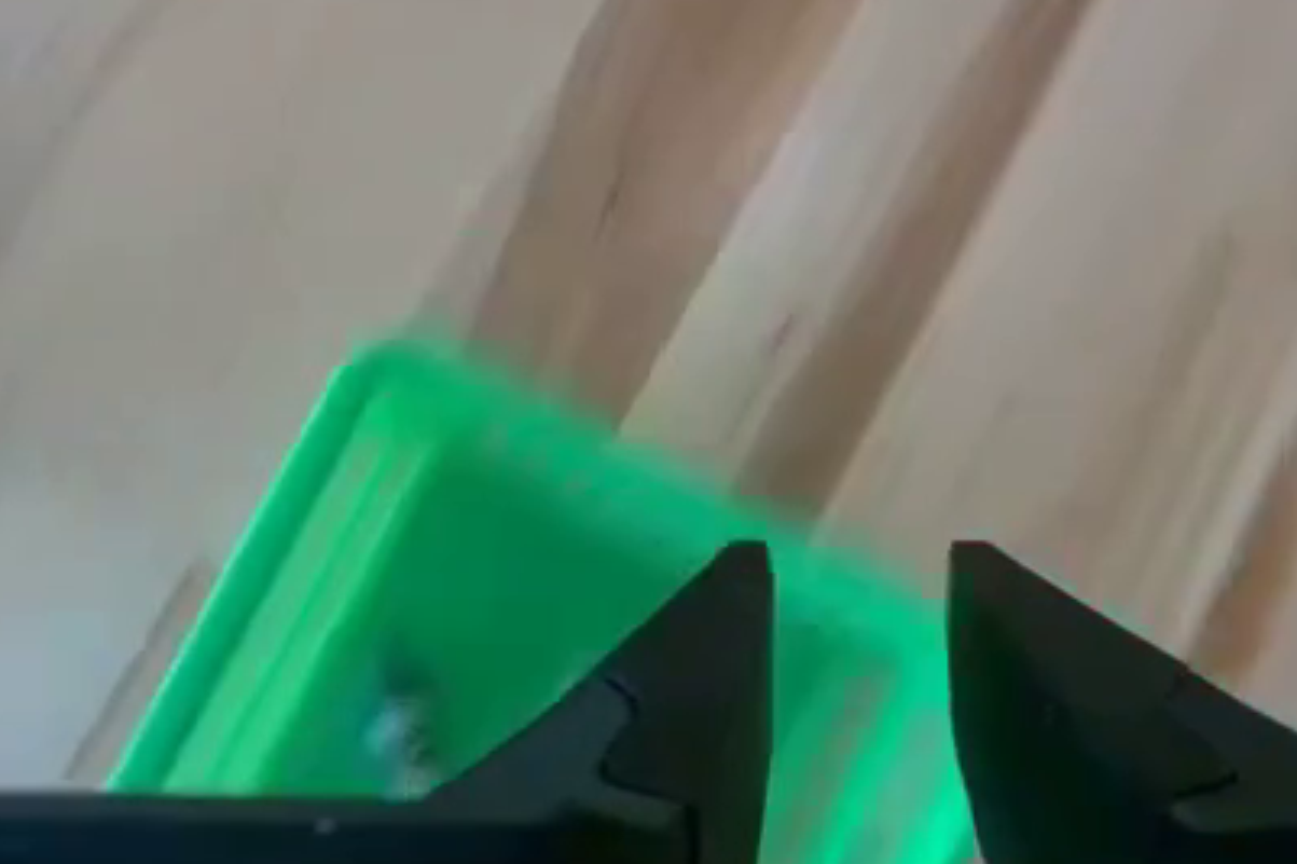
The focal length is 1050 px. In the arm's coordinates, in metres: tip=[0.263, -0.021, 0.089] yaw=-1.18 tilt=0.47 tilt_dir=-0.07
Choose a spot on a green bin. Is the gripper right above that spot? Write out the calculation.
Green bin: pixel (467, 545)
Where the gripper would land: (717, 543)
Gap right in the image: about -0.048 m
Gap up in the image: about 0.000 m
Image right, in the arm's axes = (cos(yaw), sin(yaw)) = (cos(-1.18), sin(-1.18)) = (0.381, -0.925)
Image up, in the arm's axes = (-sin(yaw), cos(yaw)) = (0.925, 0.381)
Move = gap right * image right + gap up * image up = -0.048 * (0.381, -0.925) + 0.000 * (0.925, 0.381) = (-0.018, 0.044) m
New position = tip + move = (0.263, -0.021) + (-0.018, 0.044) = (0.245, 0.023) m
Length of the move = sqrt((-0.018)^2 + 0.044^2) = 0.048 m
Lined up (within 0.02 m)? 0.048 >= 0.02, so no
